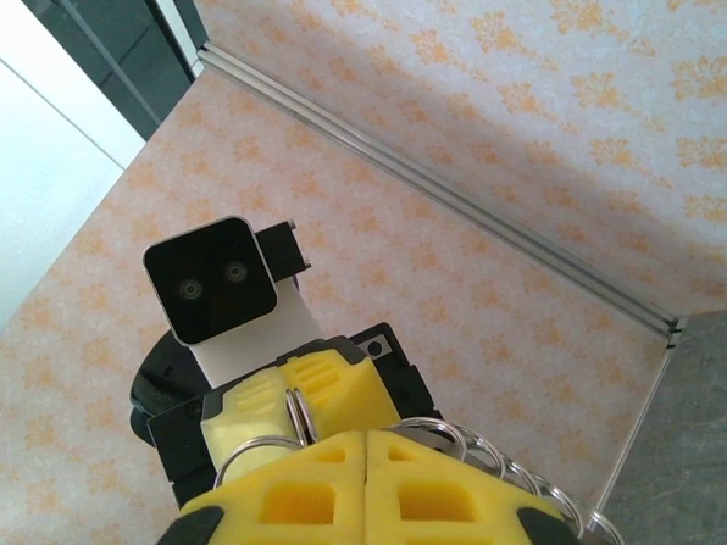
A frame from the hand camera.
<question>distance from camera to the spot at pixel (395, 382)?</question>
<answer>It's roughly 19.3 centimeters from the lens.</answer>
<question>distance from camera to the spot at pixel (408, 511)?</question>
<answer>It's roughly 7.1 centimeters from the lens.</answer>
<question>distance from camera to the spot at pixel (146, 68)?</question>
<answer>It's roughly 284.9 centimeters from the lens.</answer>
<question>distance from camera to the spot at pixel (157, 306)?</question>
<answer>It's roughly 78.6 centimeters from the lens.</answer>
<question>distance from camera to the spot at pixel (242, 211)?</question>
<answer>It's roughly 82.3 centimeters from the lens.</answer>
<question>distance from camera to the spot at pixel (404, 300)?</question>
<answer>It's roughly 80.4 centimeters from the lens.</answer>
